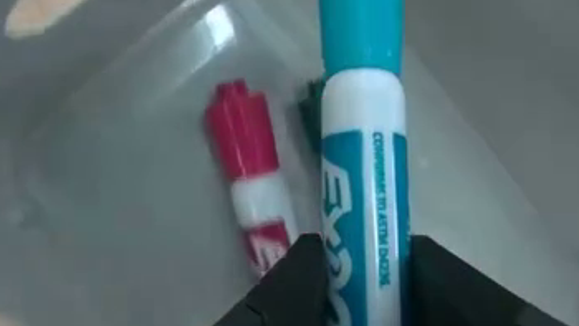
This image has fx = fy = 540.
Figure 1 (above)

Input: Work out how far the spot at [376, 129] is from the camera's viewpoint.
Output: 3.7 inches.
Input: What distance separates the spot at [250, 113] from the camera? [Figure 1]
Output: 6.2 inches.
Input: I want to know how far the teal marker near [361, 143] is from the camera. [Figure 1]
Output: 3.7 inches.
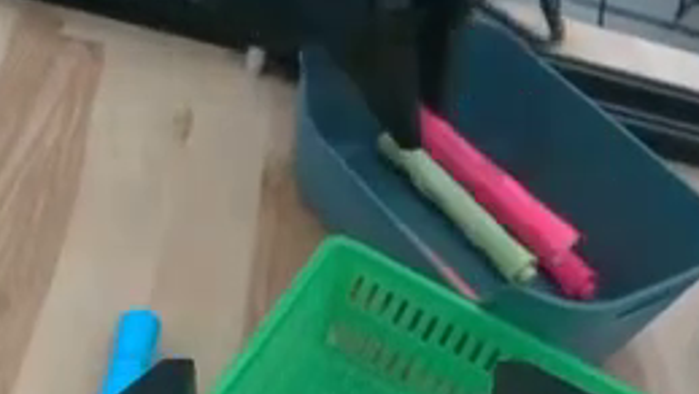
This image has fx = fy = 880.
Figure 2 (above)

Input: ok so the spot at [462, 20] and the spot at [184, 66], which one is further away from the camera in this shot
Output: The spot at [184, 66].
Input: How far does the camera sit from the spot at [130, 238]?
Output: 15.9 inches.
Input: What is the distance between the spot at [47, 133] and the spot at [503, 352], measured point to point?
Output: 9.9 inches.
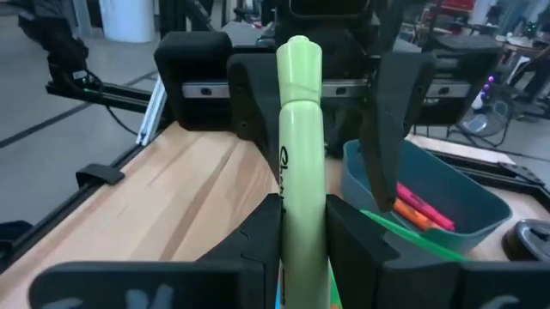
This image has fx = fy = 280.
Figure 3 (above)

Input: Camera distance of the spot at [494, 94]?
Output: 116.2 inches.
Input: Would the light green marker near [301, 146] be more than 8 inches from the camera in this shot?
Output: No.
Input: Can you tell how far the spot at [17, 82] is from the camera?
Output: 92.9 inches.
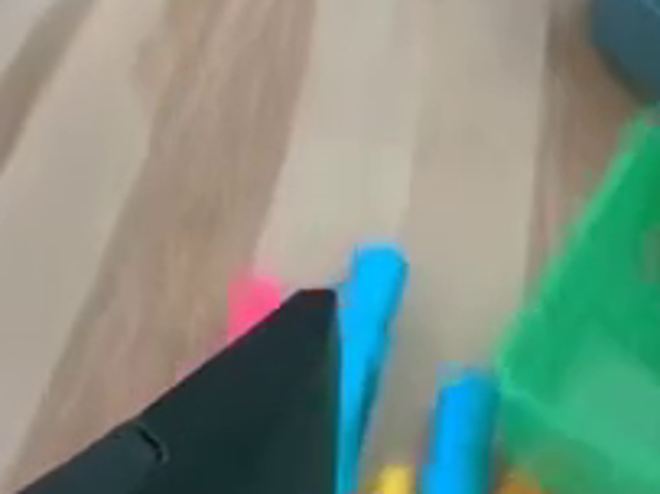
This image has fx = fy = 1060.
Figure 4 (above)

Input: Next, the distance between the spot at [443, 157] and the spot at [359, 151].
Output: 1.2 inches.
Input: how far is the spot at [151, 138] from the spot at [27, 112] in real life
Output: 1.7 inches.
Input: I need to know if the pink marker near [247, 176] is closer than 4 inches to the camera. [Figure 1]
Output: No.
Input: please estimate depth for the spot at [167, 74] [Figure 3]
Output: 6.1 inches.
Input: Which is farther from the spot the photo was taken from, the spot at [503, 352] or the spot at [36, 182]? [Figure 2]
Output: The spot at [36, 182].
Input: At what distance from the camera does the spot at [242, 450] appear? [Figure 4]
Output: 2.9 inches.
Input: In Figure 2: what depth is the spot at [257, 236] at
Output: 17.0 inches.
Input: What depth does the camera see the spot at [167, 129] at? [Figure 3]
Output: 20.8 inches.
